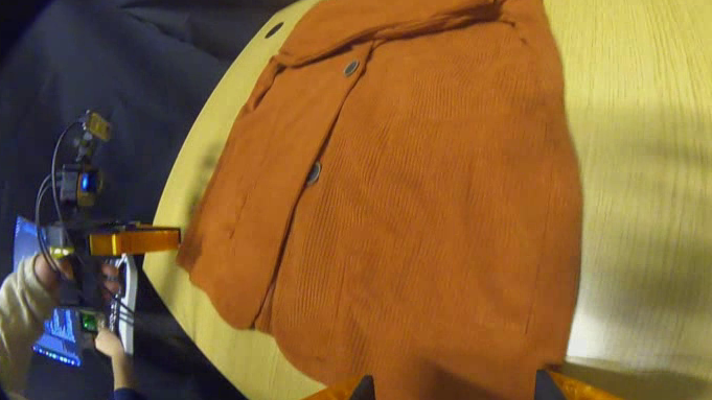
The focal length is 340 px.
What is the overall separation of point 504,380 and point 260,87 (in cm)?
49.4

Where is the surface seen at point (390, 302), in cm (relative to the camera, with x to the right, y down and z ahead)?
(1.8, 6.8, 18.8)

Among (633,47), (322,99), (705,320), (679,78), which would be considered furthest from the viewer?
(322,99)

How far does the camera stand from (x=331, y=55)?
0.36 m

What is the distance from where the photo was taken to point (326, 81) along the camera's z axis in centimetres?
34.5

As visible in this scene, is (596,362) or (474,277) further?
(474,277)

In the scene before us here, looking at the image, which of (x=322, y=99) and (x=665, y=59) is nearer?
(x=665, y=59)

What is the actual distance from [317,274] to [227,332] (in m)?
0.16

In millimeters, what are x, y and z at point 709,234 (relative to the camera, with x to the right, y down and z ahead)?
(168, 13, 94)

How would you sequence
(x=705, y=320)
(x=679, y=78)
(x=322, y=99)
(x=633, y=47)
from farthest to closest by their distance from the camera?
1. (x=322, y=99)
2. (x=633, y=47)
3. (x=679, y=78)
4. (x=705, y=320)

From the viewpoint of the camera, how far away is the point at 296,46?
0.42m

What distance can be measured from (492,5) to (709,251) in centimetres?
26.8

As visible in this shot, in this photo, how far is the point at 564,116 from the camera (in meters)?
0.17

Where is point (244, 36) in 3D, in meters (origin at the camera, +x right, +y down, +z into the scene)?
(-0.380, -0.562, 0.878)

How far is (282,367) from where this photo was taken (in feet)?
0.77

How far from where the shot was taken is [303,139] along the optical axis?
1.052 feet

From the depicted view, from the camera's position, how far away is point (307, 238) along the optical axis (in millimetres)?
255

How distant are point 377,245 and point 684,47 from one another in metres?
0.28

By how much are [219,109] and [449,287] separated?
2.097ft

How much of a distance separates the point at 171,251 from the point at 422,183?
46.9 cm

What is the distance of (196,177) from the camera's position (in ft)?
1.78

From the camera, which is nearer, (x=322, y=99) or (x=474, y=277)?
(x=474, y=277)

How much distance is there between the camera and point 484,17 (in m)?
0.24
